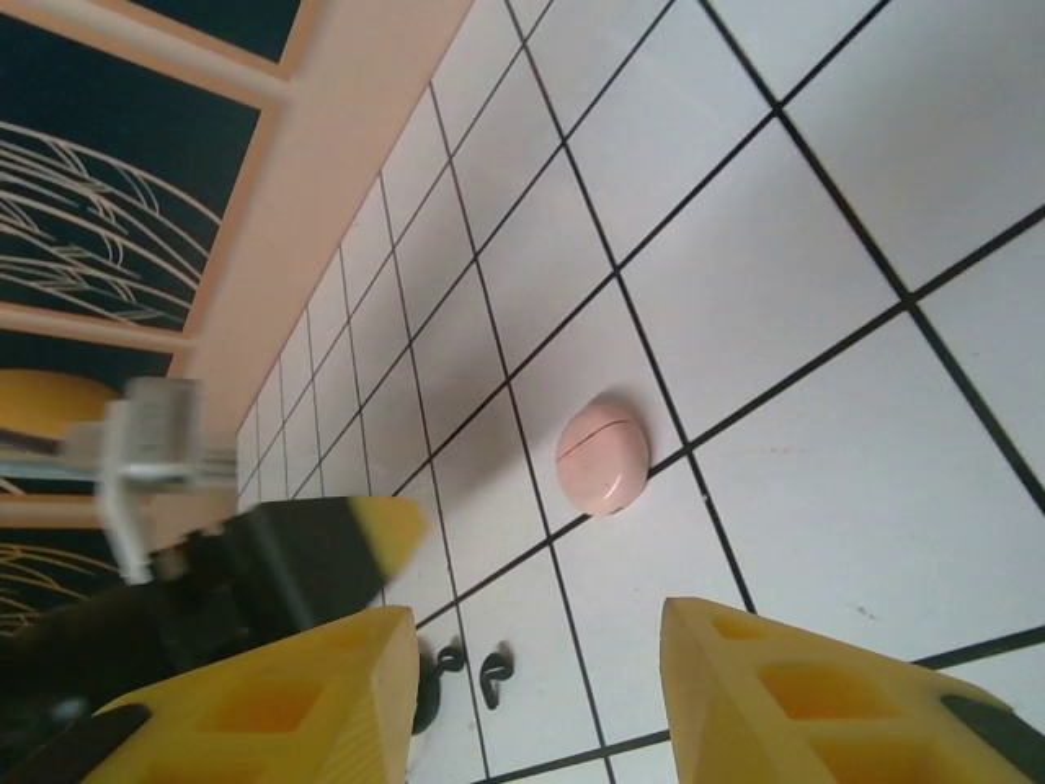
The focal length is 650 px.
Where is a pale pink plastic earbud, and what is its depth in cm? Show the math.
Location: (604, 449)
Opposite edges: (603, 402), (603, 515)
Apparent size = 515 − 402 = 113 px
Actual size ≈ 5.0 cm
Distance = focal length × actual size / apparent size = 650 × 5.0 / 113 = 28.8 cm
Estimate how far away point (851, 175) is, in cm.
22.7
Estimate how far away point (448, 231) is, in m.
0.472
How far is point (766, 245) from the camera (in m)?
0.252
